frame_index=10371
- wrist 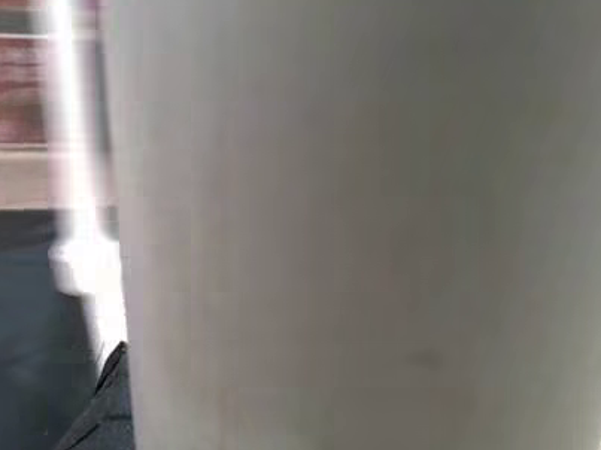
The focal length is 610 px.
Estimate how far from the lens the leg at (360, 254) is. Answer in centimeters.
It's roughly 4.6 centimetres from the lens.

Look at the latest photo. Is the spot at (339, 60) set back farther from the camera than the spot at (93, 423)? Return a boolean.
false

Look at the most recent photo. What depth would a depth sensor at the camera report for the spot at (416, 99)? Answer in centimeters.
4.4 centimetres from the camera.

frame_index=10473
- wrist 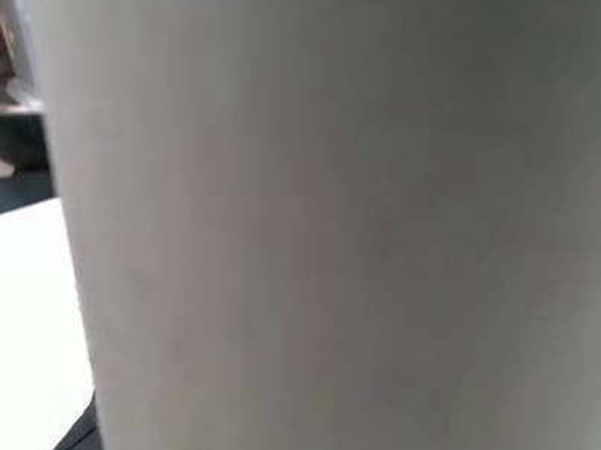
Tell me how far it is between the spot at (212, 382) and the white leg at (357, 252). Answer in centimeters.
It's about 1.7 centimetres.

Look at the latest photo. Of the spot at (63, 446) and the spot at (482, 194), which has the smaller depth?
The nearer one is the spot at (482, 194).

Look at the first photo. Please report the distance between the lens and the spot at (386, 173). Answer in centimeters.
The camera is 4.5 centimetres from the spot at (386, 173).

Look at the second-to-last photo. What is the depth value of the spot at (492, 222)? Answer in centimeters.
Close to 4.6 centimetres.

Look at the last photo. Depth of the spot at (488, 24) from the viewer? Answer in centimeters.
Close to 4.3 centimetres.

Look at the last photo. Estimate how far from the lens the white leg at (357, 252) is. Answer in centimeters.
Around 4.5 centimetres.

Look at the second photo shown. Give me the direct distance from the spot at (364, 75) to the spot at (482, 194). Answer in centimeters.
I get 1.2 centimetres.

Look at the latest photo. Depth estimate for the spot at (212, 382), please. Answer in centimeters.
It's 5.1 centimetres away.

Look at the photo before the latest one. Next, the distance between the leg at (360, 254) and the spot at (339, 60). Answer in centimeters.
roughly 1.4 centimetres

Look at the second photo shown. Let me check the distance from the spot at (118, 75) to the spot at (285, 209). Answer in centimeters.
I'd say 1.6 centimetres.

